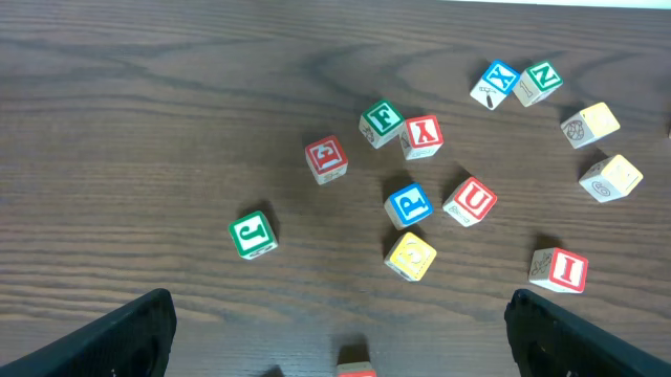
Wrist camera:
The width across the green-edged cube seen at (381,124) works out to 37 mm.
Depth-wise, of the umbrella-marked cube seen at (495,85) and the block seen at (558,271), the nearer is the block.
